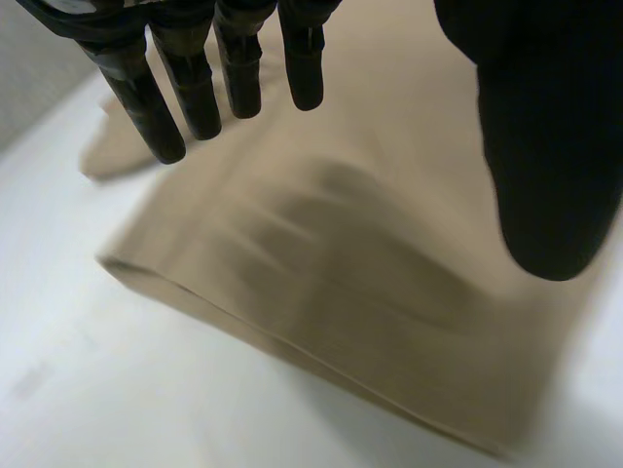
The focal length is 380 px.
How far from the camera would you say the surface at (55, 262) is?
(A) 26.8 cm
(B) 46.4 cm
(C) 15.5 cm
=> (B)
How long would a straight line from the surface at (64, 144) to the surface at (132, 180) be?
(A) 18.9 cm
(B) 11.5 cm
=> (A)
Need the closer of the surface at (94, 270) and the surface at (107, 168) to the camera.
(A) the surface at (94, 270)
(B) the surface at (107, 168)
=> (A)
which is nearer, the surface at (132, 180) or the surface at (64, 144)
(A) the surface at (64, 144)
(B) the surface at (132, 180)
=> (B)
